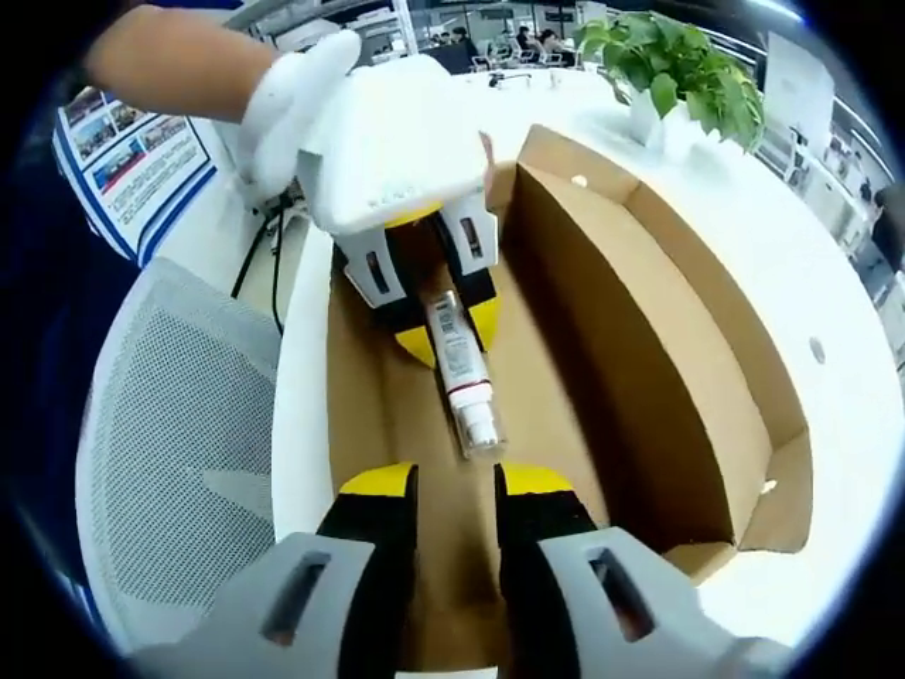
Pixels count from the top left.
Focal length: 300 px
Could you tell me the width of the bottle?
Answer: 27 mm
Between the cardboard shoe box seen at [642, 382] and the bottle seen at [460, 360], what's the distance?
Answer: 111 mm
ok so the cardboard shoe box and the bottle, which one is further away from the camera in this shot
Answer: the bottle
